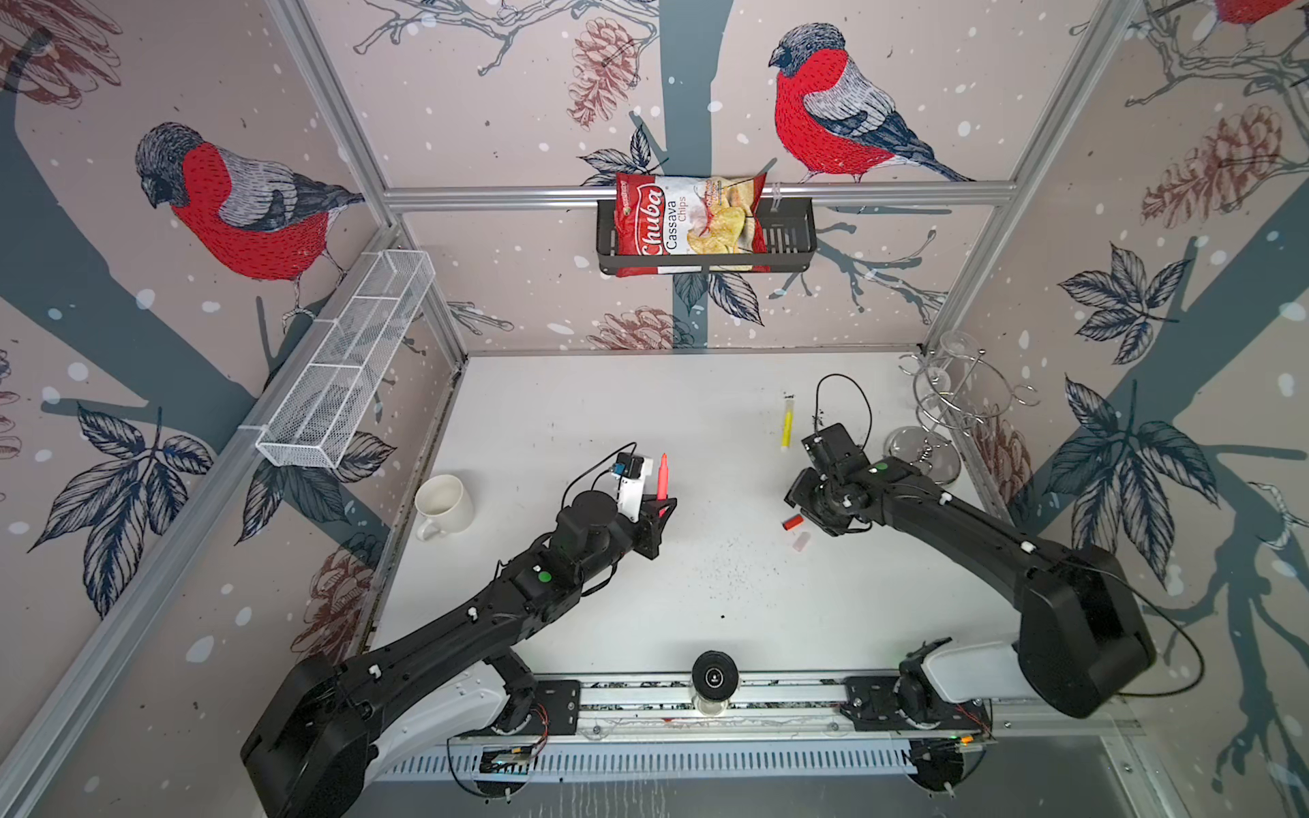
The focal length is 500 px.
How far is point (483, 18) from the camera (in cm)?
75.9
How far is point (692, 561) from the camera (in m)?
0.897
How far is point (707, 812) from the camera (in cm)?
67.7
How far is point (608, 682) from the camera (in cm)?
77.9
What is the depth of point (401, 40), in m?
0.781
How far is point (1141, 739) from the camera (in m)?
0.725
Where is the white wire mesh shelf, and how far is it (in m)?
(311, 428), 0.707 m
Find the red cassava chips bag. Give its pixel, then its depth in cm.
(656, 214), 89.1 cm
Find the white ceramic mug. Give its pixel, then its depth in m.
(444, 504), 0.894 m
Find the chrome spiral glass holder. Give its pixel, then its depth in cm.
(961, 392), 115.2 cm
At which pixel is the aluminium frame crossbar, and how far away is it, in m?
(394, 196), 0.937 m
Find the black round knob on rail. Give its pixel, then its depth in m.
(714, 675), 0.672 m
